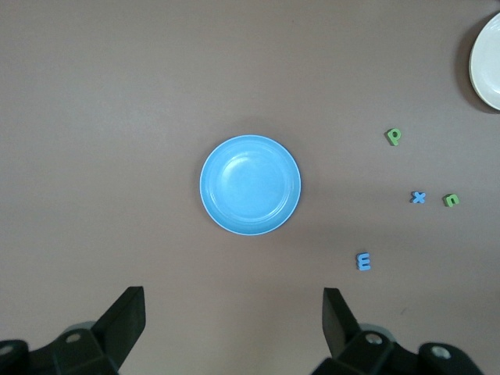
What's the actual width across the blue plate?
A) 7.9 in B) 3.6 in
A
Depth to the blue plate, please.
A) 16.7 in B) 11.4 in C) 24.4 in
C
